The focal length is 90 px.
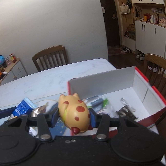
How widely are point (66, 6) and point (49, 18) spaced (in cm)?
27.0

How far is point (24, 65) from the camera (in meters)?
1.222

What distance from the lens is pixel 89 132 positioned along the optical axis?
0.881 ft

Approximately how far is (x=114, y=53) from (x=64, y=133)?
8.401 ft

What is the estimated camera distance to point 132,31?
2070 mm

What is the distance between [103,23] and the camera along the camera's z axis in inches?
42.84

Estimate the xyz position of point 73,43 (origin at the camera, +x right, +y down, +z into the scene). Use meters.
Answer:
(-0.124, -0.533, 1.200)

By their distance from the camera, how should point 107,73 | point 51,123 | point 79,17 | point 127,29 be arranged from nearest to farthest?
point 51,123 → point 107,73 → point 79,17 → point 127,29

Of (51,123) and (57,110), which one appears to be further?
(57,110)

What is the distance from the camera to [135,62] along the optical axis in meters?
2.033

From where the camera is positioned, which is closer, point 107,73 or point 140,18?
point 107,73

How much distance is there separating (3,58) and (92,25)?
1.348 m

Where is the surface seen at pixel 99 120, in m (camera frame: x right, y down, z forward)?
(0.020, 0.041, 0.099)

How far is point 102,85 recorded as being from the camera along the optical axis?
37.6cm

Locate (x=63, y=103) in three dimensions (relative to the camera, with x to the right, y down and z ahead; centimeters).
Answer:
(-2.7, 2.9, 13.3)

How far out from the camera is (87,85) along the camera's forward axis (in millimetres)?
362

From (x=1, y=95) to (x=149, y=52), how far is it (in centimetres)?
258.7

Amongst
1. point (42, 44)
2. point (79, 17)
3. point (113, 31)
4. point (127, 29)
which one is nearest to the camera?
point (79, 17)

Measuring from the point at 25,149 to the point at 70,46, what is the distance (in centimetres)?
130.1

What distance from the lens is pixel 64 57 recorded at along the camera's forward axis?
4.013 feet

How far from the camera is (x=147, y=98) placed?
0.290 meters

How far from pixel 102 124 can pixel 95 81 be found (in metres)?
0.289

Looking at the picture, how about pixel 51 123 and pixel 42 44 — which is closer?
pixel 51 123
